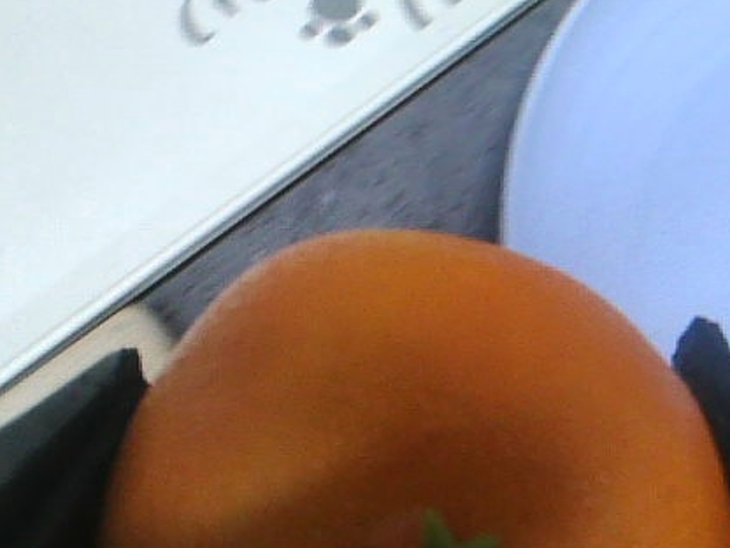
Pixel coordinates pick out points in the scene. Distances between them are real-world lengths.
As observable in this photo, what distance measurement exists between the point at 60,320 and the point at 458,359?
150mm

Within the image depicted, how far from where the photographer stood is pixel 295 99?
24.1 cm

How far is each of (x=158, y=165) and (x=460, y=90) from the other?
0.280ft

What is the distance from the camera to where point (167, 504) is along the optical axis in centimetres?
8.5

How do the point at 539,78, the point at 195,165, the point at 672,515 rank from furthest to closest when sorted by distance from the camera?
the point at 195,165 → the point at 539,78 → the point at 672,515

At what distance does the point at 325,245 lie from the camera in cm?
10.2

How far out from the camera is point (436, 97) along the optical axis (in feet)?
0.79

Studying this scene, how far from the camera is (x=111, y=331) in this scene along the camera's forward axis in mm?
208

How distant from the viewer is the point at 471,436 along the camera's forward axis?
0.08m

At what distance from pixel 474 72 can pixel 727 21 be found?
74 millimetres

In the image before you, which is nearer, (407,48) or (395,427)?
(395,427)

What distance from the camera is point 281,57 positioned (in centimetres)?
24.6

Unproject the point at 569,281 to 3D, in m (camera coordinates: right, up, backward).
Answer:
(0.024, -0.001, -0.101)

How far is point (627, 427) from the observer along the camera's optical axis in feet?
0.28

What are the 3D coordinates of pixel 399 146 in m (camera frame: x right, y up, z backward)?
(0.009, 0.035, -0.235)

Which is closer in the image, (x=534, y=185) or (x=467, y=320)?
(x=467, y=320)

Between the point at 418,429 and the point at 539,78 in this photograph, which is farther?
the point at 539,78

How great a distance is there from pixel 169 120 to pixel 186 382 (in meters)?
0.16

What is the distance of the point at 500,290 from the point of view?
92mm

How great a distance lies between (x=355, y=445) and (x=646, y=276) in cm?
15.2

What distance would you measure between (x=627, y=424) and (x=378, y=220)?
14.8cm

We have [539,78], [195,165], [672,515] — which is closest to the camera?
[672,515]

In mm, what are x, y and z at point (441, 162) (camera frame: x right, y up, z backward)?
(21, 30, -232)
